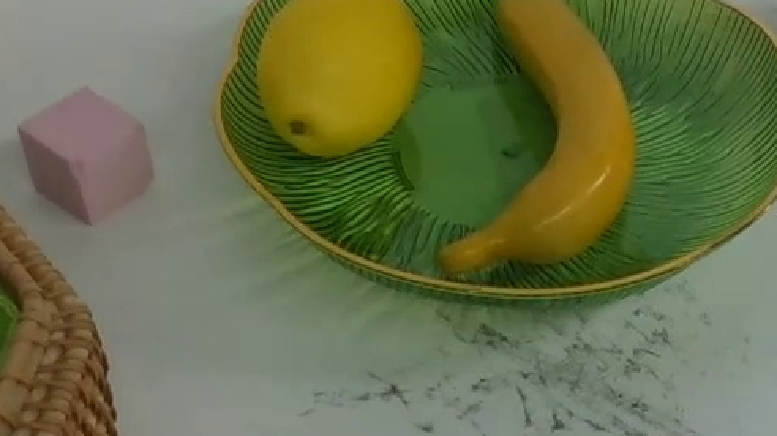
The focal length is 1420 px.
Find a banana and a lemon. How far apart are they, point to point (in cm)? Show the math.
Banana: pixel (559, 214), depth ≈ 57.1 cm
Lemon: pixel (341, 45), depth ≈ 58.6 cm
Offset across the image ≈ 11.4 cm
Depth offset = 58.6 - 57.1 = 1.5 cm
Total distance = √(offset across the image² + depth offset²) = √(11.4² + 1.5²) = 11.5 cm
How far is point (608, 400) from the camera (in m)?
0.54
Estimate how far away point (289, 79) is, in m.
0.58
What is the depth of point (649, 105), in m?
0.67
